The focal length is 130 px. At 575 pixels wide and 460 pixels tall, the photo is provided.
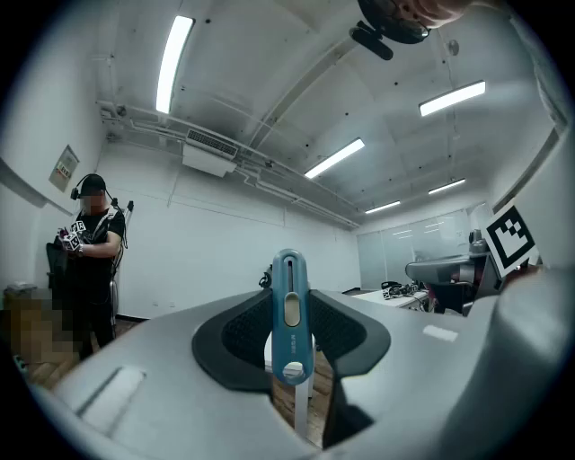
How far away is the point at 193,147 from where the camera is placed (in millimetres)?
1418

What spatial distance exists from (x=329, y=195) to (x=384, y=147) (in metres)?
1.877

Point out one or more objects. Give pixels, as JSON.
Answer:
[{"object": "teal utility knife", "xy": [292, 315]}]

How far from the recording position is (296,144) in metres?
2.240

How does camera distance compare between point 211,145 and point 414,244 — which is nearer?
point 211,145

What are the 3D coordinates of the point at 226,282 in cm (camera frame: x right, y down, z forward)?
(-94.4, 81.3, 186.2)

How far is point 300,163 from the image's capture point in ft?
8.902

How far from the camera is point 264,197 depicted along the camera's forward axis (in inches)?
91.90

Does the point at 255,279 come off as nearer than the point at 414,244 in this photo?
Yes

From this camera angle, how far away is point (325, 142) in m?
2.149

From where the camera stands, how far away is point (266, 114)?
1.588 meters

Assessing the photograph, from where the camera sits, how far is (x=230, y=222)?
190.4 centimetres

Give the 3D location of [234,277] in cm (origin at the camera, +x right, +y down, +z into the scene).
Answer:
(-85.6, 74.9, 194.4)

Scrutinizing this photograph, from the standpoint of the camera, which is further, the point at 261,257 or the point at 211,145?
the point at 261,257

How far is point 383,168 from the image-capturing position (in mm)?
2723

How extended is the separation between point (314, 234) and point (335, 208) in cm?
141.7

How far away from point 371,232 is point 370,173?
2271 mm

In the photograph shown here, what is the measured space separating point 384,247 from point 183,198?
5.181 metres
